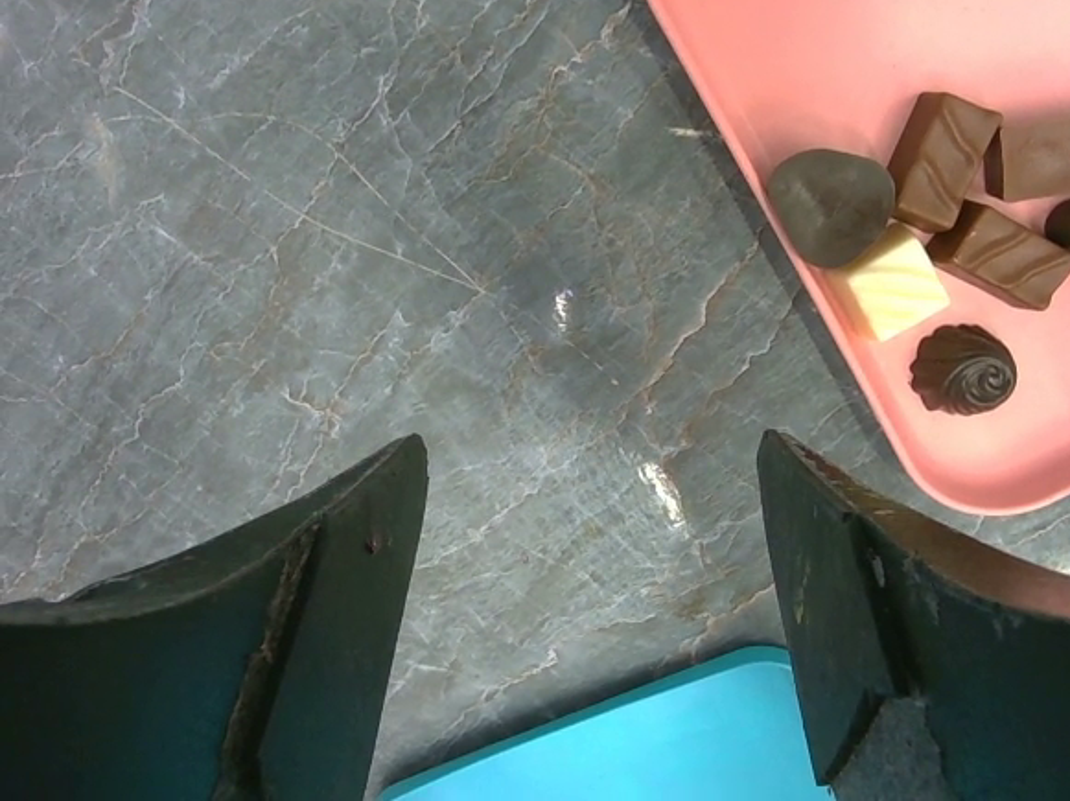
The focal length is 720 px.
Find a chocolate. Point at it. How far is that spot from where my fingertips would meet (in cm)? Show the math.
Where the fingertips would meet: at (591, 452), depth ≈ 14.9 cm
Chocolate: at (947, 133), depth ≈ 19.4 cm
Ahead = object depth - fingertip depth = 19.4 - 14.9 = 4.5 cm
Right of the fingertips ≈ 9.6 cm
Down from the fingertips ≈ -8.0 cm
Straight-line distance = √(ahead² + right² + down²) = √(4.5² + 9.6² + (-8.0)²) = 13.3 cm
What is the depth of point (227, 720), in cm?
6.9
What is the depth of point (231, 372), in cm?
24.0
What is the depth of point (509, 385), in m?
0.236
